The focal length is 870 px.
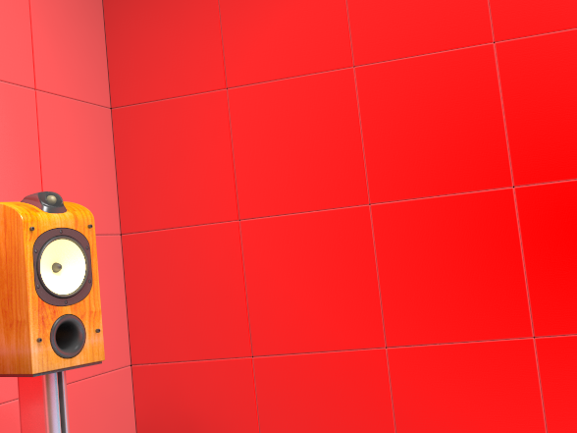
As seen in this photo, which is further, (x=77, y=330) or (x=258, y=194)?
(x=258, y=194)

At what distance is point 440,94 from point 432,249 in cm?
54

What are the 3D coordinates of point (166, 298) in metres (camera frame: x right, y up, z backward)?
(-0.46, -0.31, -3.34)

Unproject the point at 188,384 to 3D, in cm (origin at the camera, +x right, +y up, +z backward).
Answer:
(-37, -62, -330)

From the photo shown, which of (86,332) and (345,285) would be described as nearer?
(86,332)

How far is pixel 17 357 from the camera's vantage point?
2.00 m

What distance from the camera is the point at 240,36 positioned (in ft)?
10.7

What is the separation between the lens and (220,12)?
3282 millimetres

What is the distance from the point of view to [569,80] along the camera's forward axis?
9.40 feet

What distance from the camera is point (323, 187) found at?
10.3 feet

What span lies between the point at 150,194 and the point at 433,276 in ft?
3.70

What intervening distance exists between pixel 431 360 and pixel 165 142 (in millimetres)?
1281

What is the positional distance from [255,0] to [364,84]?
54 cm

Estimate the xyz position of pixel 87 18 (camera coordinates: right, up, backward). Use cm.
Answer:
(-78, 77, -333)

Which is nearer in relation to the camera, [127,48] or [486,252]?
[486,252]

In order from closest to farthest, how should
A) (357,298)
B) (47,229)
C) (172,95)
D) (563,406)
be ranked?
(47,229) < (563,406) < (357,298) < (172,95)

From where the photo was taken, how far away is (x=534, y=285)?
2.90 metres

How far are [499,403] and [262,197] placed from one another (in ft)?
3.57

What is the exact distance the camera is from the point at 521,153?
9.56ft

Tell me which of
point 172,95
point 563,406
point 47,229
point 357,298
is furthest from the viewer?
point 172,95

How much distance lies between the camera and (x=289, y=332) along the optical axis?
3.17 m

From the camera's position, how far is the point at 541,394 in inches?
114

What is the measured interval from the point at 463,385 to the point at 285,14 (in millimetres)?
1465
